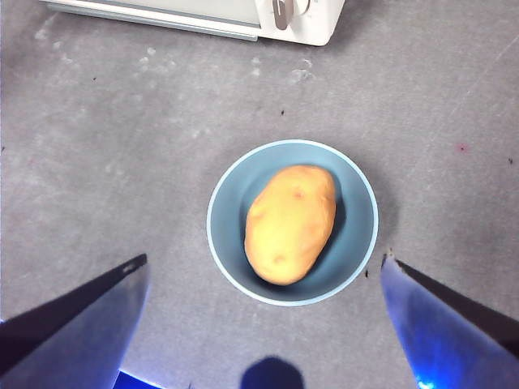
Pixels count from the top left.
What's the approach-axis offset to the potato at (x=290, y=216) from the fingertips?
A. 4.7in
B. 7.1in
A.
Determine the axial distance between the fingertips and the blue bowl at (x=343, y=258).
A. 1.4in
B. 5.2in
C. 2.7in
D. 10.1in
B.
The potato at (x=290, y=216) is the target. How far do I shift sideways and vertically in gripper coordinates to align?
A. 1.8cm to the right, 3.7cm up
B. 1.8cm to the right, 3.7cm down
B.
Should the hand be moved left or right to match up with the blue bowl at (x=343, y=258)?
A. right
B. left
A.
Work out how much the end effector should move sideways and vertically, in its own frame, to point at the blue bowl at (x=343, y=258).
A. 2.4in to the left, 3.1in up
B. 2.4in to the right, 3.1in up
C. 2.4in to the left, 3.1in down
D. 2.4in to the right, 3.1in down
D.
